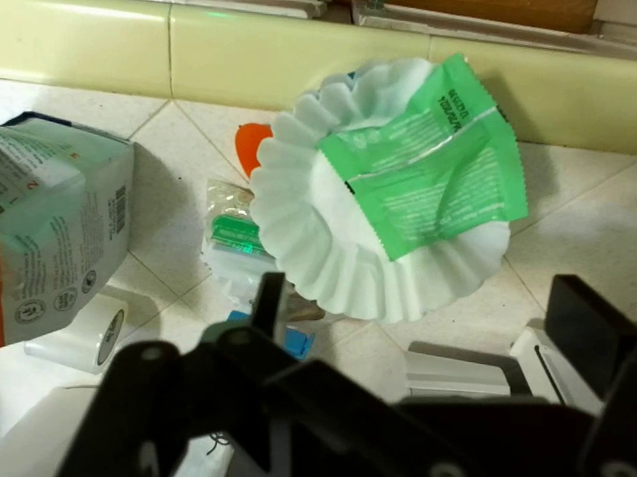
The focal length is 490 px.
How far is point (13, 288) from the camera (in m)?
0.248
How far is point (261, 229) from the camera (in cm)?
26.4
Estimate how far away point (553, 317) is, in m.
0.156
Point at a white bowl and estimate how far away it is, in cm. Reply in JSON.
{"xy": [318, 236], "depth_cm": 29.2}
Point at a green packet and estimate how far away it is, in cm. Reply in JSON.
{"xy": [430, 169], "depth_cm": 25.2}
